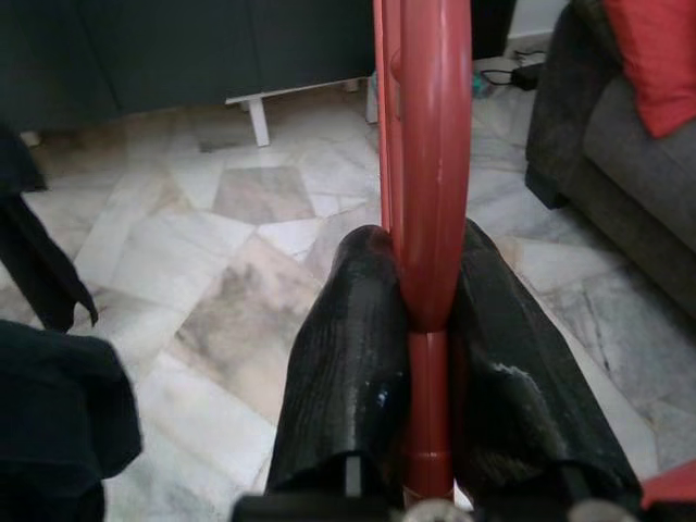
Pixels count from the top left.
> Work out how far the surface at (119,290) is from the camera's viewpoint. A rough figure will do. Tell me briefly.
Depth: 1036 mm.
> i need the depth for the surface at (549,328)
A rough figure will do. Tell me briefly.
About 62 mm.
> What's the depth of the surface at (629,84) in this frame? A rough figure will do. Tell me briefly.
840 mm, roughly.
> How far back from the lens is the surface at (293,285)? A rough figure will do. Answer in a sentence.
I'd say 1034 mm.
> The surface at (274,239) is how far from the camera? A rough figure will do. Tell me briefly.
Maybe 1138 mm.
